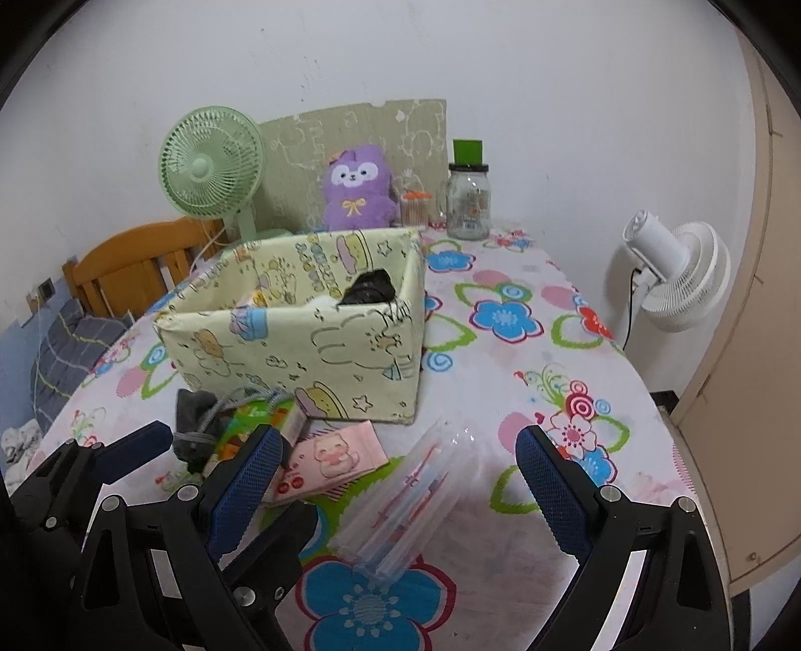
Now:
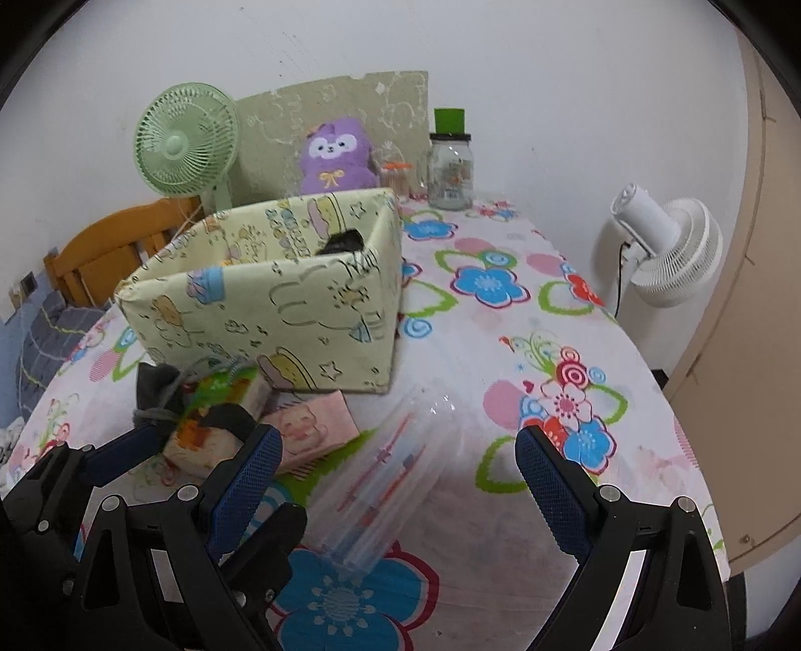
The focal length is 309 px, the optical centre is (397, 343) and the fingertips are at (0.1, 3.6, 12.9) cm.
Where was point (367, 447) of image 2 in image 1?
[396, 473]
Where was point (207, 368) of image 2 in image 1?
[244, 396]
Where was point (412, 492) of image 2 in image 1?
[435, 512]
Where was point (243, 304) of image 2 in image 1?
[284, 343]
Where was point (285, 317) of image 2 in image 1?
[324, 356]
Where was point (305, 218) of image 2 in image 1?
[334, 254]
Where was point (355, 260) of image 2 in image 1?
[390, 311]
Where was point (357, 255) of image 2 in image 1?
[393, 306]
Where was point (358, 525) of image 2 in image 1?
[389, 541]
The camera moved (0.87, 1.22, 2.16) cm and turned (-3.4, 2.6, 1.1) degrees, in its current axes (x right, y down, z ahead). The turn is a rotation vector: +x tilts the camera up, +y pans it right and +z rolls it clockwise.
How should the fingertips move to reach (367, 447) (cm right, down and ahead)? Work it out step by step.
Same point in image 1: (396, 473)
Lens distortion: too large to triangulate
Depth by eye: about 14.6 cm
Right of the camera: about -1.5 cm
Down from the camera: about 5.2 cm
Offset = (right, down, depth) - fingertips = (-1.5, 5.2, 14.6) - (0.1, 3.6, 12.9) = (-1.6, 1.6, 1.7) cm
Would the fingertips close on that exact spot? no
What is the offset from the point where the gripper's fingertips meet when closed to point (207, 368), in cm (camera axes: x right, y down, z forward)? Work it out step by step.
Same point in image 1: (244, 396)
Lens distortion: too large to triangulate
Depth by eye: about 18.3 cm
Right of the camera: about -13.1 cm
Down from the camera: about 1.7 cm
Offset = (right, down, depth) - fingertips = (-13.1, 1.7, 18.3) - (0.1, 3.6, 12.9) = (-13.2, -1.9, 5.4) cm
Would the fingertips close on that exact spot? no
